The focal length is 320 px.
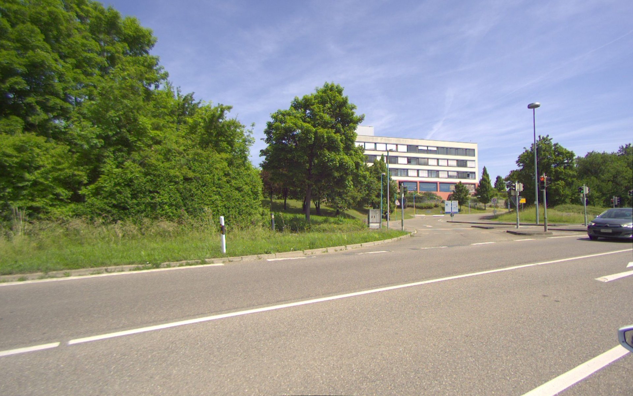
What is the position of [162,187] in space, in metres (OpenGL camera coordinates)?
(-6.98, 0.56, -14.50)

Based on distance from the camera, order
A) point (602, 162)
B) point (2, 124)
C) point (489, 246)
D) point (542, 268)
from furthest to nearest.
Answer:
point (602, 162), point (2, 124), point (489, 246), point (542, 268)

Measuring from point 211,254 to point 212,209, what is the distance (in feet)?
23.9

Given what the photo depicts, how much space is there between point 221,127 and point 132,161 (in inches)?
203

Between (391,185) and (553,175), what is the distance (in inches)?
1079

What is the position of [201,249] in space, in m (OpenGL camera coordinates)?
(-3.16, -1.26, -8.71)

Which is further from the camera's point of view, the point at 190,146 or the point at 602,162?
the point at 602,162

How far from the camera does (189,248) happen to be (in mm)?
8788

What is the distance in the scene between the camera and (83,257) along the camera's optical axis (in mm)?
7232

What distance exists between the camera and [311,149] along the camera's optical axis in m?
21.6

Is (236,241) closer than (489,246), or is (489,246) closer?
(236,241)

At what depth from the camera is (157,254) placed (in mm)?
7901

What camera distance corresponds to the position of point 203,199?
15.3 m

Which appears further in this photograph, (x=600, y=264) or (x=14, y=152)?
(x=14, y=152)

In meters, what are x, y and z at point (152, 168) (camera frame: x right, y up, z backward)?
(-7.33, 1.37, -14.33)

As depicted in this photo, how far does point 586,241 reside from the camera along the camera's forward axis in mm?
13075

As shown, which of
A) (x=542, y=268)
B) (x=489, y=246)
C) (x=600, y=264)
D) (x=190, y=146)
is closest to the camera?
(x=542, y=268)

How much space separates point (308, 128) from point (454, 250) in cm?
1172

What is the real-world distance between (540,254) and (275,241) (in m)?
7.89

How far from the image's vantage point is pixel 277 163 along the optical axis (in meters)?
21.7

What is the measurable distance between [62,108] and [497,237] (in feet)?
69.1

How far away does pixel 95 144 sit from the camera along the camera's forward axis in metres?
13.4

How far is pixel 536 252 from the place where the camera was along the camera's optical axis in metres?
9.71
